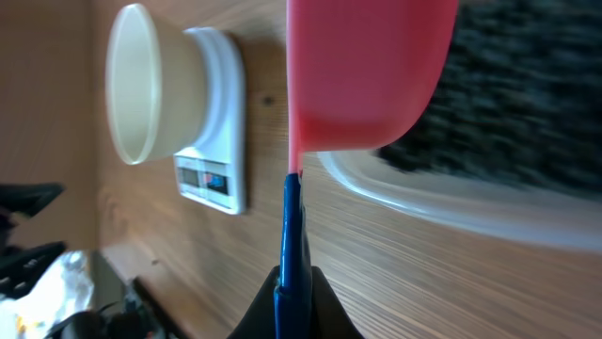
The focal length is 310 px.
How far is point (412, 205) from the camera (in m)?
0.144
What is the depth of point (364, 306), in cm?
25.2
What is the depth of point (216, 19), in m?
0.389
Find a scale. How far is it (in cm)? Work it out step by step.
Position in the image: (210, 161)
Opposite edges: (208, 27), (209, 205)
Size in pixels = sqrt((209 - 208)**2 + (205 - 27)**2) = 178 px
Physical size ~ 21.6 cm
Distance from the camera = focal length * physical size / size in pixels = 310 * 21.6 / 178 = 37.6 cm
